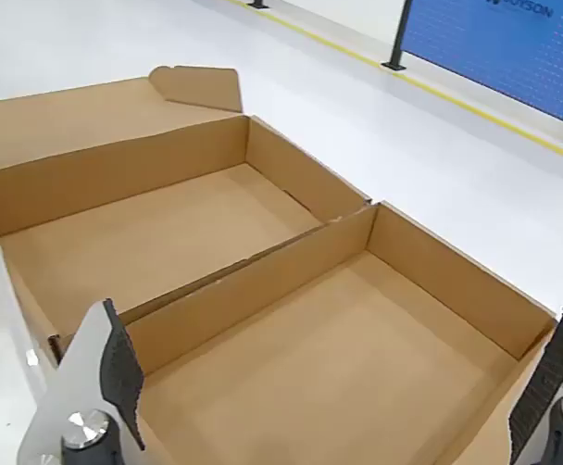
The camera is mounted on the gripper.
camera range to the surface at column 465, row 79: 304cm.
measured distance the surface at column 465, row 79 to the surface at column 1, row 40: 268cm.
depth of the surface at column 483, row 152: 225cm.
depth at the surface at column 246, row 440: 32cm.
measured depth of the surface at column 365, row 130: 228cm.
Distance (the surface at column 124, row 152, the surface at column 415, row 112): 230cm.
